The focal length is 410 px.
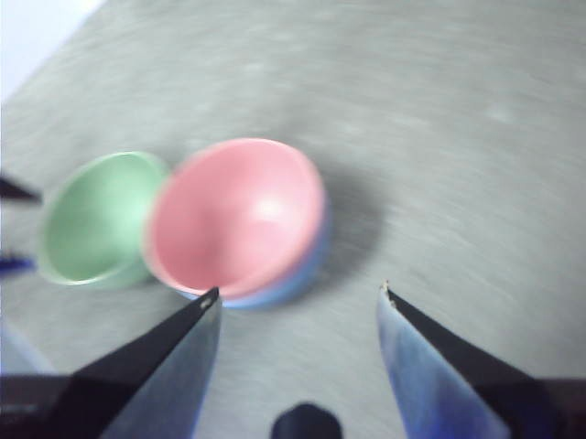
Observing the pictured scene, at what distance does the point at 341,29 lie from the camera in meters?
0.543

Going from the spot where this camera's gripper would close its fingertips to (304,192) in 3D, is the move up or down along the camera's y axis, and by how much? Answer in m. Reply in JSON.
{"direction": "up", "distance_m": 0.048}

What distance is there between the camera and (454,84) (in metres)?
0.440

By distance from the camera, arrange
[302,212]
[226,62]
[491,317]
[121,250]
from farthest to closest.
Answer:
[226,62], [121,250], [302,212], [491,317]

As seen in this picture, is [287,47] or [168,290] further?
[287,47]

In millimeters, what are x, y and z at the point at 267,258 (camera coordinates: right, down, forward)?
(-31, 38, 390)

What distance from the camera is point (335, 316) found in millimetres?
356

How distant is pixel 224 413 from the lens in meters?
0.345

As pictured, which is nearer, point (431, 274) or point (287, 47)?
point (431, 274)

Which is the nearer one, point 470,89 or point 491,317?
point 491,317

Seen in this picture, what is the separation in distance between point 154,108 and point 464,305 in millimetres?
475

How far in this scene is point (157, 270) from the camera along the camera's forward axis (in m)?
0.319

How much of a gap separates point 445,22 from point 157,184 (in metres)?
0.384

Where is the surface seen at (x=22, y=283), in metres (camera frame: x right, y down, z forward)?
(-0.329, 0.077, 0.491)

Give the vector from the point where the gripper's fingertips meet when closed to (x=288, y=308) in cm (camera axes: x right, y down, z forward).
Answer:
(-1.0, 5.6, 23.9)

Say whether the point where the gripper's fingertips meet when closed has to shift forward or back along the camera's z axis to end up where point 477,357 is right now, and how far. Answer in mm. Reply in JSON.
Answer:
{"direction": "back", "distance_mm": 45}

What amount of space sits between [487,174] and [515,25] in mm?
201

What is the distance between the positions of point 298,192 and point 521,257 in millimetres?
189

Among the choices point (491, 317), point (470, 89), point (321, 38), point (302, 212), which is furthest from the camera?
point (321, 38)

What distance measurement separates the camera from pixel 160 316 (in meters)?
0.409

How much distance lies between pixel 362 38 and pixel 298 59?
0.084m

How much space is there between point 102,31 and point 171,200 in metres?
0.543

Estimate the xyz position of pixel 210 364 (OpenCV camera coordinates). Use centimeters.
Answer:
(-2.5, 4.1, 11.6)

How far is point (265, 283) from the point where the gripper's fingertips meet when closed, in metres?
0.156

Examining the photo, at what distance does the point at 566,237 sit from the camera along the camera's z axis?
32.9 cm

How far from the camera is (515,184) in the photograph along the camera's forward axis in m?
0.364

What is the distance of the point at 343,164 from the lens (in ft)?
1.422
